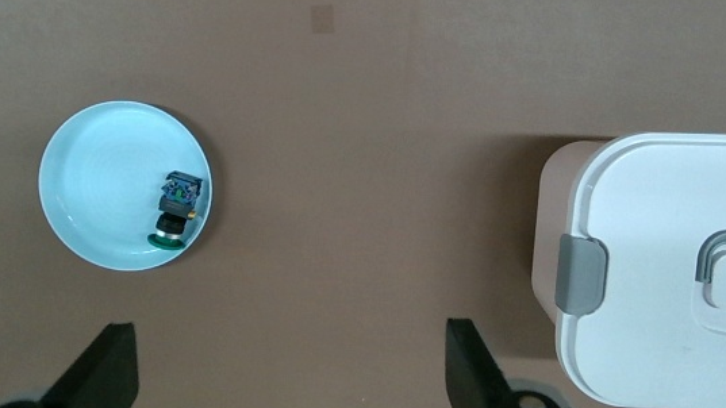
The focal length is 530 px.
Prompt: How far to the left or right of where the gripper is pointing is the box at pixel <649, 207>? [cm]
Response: right by 27.0 cm

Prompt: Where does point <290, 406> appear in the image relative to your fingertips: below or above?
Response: below

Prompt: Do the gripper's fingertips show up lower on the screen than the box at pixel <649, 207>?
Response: yes

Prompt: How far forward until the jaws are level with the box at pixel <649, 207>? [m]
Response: about 0.256 m

